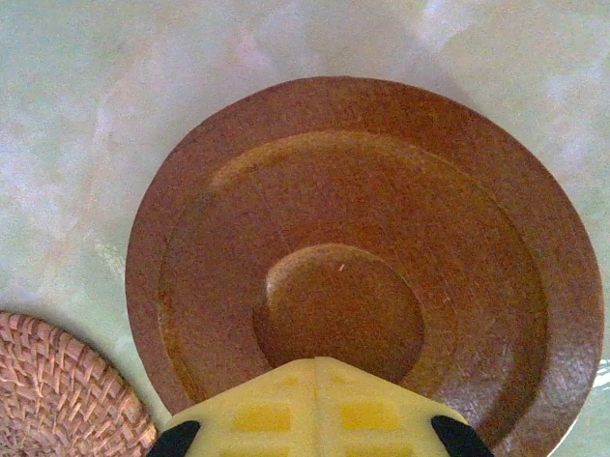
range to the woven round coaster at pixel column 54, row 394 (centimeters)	12.0
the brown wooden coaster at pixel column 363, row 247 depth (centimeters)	8.1
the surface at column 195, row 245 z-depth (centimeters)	8.7
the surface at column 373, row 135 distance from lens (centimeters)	7.4
